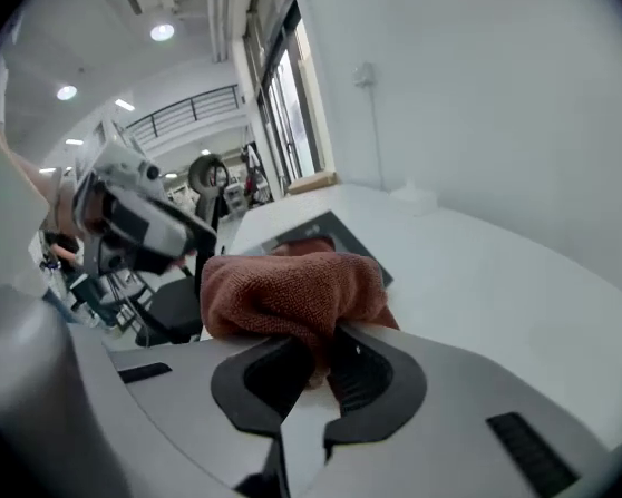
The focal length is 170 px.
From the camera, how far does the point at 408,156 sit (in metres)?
0.50

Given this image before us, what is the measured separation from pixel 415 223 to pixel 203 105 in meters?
5.92

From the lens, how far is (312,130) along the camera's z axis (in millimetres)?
1597

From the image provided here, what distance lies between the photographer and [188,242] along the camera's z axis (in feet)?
0.40

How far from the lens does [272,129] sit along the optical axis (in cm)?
284.4

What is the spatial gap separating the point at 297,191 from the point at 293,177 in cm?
203.2

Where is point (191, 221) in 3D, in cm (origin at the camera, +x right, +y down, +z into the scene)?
(-13.3, -2.9, 16.5)

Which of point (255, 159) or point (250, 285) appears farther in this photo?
point (255, 159)

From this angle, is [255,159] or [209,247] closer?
[209,247]

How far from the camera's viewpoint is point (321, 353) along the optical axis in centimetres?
9.4

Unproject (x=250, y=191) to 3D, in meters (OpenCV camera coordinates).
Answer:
(-1.483, -1.384, 3.830)

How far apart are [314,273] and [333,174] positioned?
1.02 meters

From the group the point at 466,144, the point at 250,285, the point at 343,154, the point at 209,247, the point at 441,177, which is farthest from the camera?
the point at 343,154

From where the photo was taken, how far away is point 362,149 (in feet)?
2.29

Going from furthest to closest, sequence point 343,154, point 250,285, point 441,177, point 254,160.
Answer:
point 254,160, point 343,154, point 441,177, point 250,285

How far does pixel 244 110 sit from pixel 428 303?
5.58m

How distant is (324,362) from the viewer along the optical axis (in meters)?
0.10

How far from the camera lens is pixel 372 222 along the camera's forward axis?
0.42 m

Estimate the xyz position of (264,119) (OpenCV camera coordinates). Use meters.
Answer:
(-1.136, -3.022, 3.283)

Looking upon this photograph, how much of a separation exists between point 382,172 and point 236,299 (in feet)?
2.48

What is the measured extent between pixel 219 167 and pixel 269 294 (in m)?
0.82

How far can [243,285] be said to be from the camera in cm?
8.1

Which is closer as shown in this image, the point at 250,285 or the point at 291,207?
the point at 250,285
